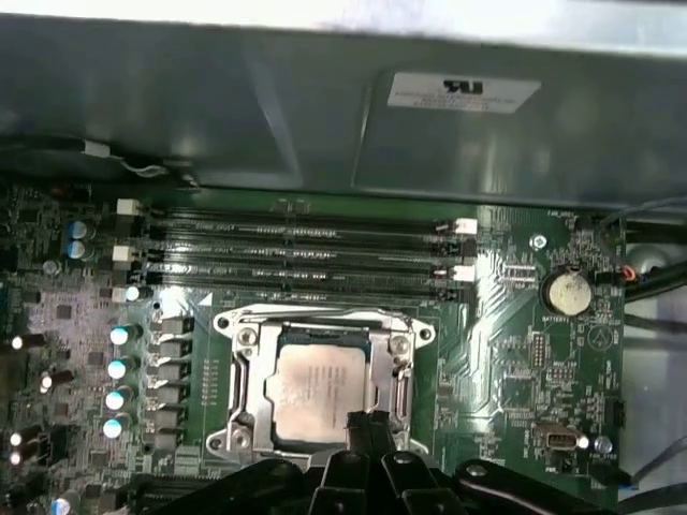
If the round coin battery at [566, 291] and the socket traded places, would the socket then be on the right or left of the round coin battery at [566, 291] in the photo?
Right
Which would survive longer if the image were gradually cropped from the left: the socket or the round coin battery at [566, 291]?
The round coin battery
